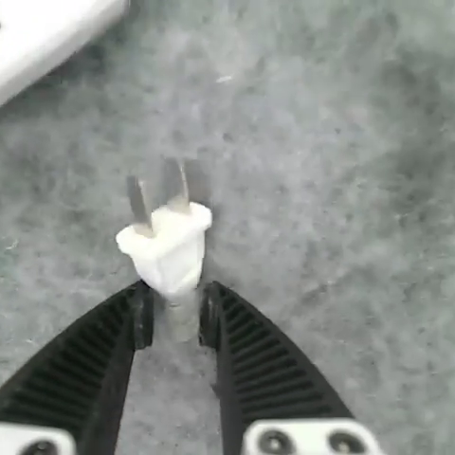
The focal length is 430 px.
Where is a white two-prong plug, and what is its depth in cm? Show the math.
Position in the image: (164, 242)
Endpoints: (152, 287), (178, 161)
Apparent size = √((178 − 152)² + (287 − 161)²) = 129 px
Physical size ≈ 3.4 cm
Depth = focal length × physical size ÷ apparent size = 430 × 3.4 ÷ 129 = 11.3 cm
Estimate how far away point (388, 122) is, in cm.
11.3
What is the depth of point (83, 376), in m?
0.089
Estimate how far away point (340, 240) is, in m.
0.122
